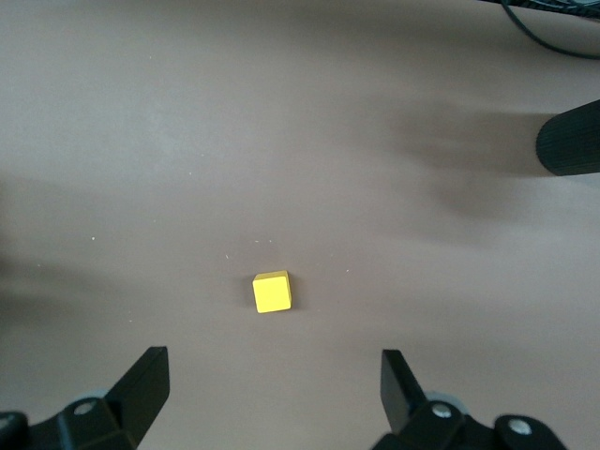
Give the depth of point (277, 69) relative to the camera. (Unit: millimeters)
About 555 millimeters from the camera.
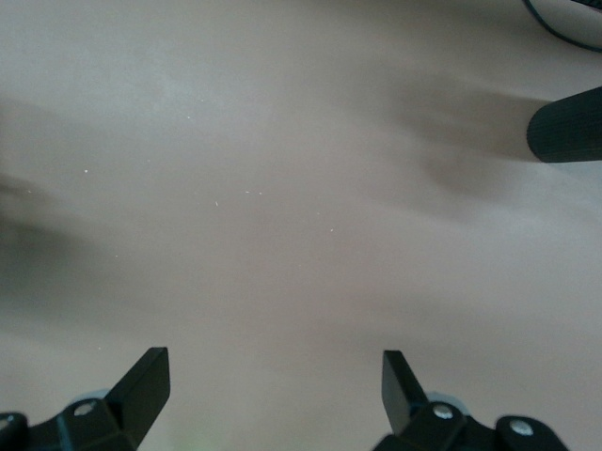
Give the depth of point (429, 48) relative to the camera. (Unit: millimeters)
About 557 millimeters from the camera.
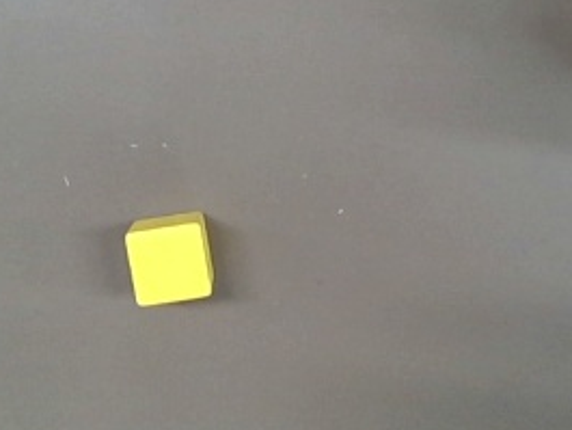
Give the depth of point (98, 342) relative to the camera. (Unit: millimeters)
About 600 millimeters from the camera.
